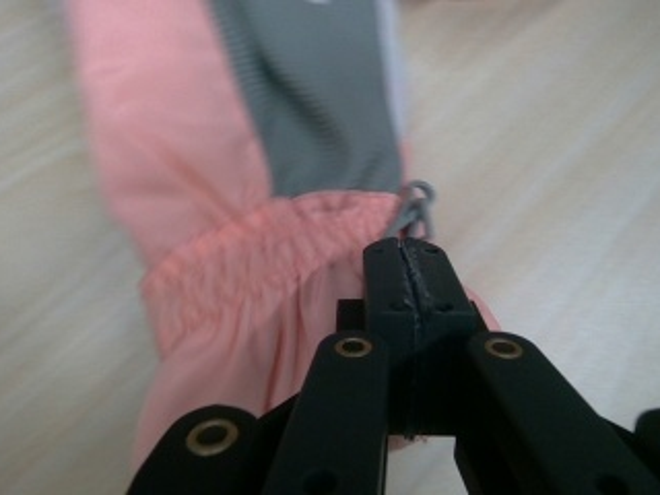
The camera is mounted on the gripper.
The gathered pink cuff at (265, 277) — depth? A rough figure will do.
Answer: 13 centimeters
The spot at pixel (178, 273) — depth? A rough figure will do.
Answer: 13 centimeters
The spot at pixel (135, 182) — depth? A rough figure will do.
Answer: 14 centimeters
